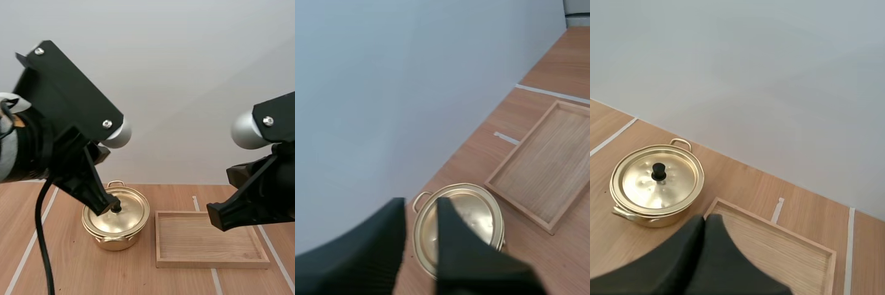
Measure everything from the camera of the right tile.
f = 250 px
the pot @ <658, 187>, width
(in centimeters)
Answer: 16.6 cm.
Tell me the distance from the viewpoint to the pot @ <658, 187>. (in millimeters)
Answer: 451 mm.
